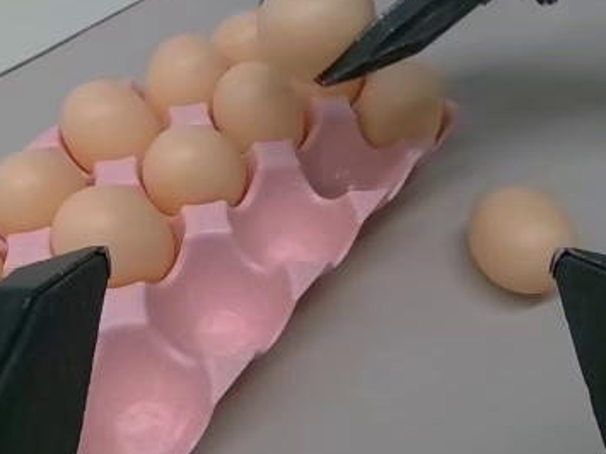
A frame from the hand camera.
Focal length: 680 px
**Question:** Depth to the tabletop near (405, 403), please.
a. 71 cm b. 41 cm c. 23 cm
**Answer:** c.

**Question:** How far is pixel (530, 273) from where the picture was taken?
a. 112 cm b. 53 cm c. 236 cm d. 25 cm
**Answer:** d.

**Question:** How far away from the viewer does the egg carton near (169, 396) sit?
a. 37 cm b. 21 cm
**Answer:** b.

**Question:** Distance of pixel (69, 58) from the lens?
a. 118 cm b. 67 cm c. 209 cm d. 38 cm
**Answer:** d.

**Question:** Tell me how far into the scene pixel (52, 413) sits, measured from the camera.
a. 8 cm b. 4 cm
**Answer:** a.

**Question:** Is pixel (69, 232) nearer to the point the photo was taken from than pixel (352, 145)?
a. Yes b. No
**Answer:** a.

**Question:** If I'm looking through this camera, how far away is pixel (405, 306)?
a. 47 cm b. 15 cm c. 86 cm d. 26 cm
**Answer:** d.

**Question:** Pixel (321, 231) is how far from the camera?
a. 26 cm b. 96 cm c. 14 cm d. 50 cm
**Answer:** a.

